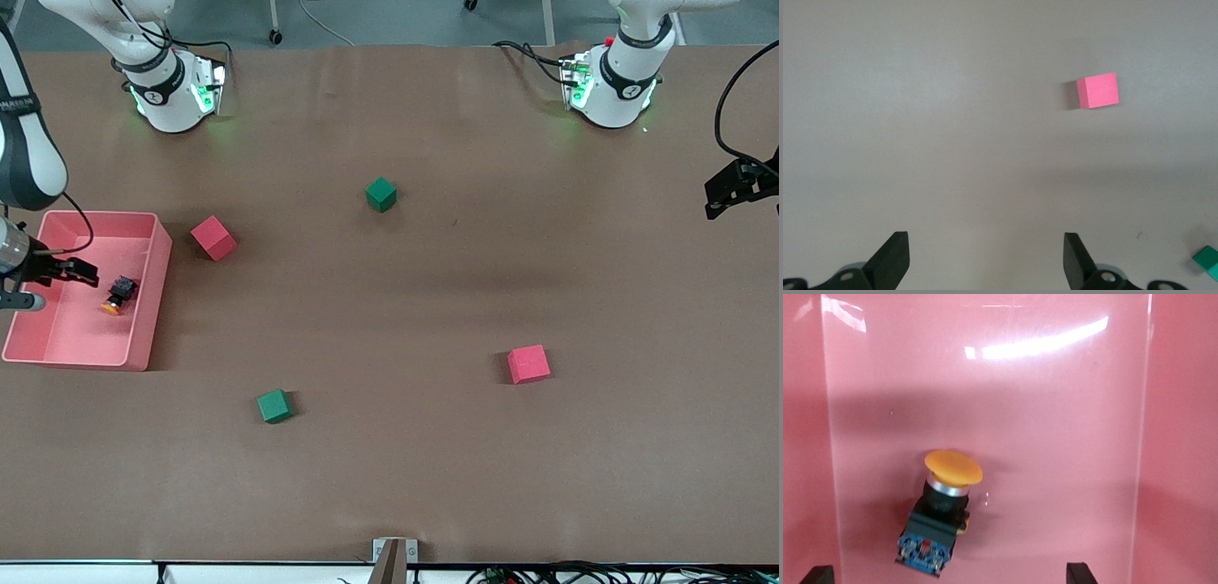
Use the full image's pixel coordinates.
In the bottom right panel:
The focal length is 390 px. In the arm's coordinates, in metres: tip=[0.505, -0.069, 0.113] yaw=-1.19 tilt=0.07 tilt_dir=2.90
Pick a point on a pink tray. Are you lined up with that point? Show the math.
Pink tray: pixel (985, 345)
Spot straight below the gripper: (964, 496)
Error right in the image ≈ 0.014 m
Error up in the image ≈ 0.097 m
Image right, in the arm's axes = (cos(yaw), sin(yaw)) = (cos(-1.19), sin(-1.19)) = (0.372, -0.928)
Image up, in the arm's axes = (-sin(yaw), cos(yaw)) = (0.928, 0.372)
Move = error right * image right + error up * image up = 0.014 * (0.372, -0.928) + 0.097 * (0.928, 0.372) = (0.095, 0.023) m
Goal = tip + move = (0.505, -0.069) + (0.095, 0.023) = (0.600, -0.046) m
Length of the move = sqrt(0.095^2 + 0.023^2) = 0.098 m
Lined up (within 0.02 m)? 0.098 >= 0.02, so no
